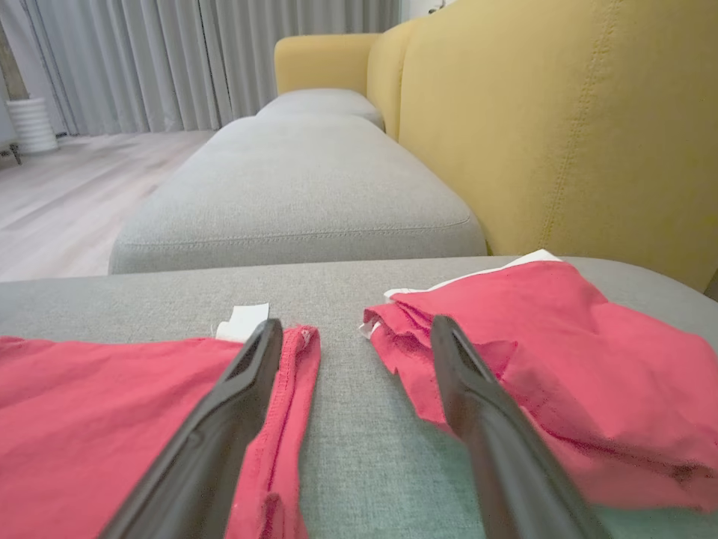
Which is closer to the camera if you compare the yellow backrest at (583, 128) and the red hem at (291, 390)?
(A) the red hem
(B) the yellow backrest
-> A
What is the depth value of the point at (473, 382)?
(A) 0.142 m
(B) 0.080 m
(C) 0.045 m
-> B
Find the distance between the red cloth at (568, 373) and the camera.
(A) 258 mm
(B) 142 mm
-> B
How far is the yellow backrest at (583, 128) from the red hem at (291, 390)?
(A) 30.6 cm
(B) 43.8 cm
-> B
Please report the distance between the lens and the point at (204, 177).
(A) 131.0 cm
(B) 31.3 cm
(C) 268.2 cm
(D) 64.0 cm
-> D
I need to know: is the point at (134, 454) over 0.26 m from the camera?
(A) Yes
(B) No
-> B
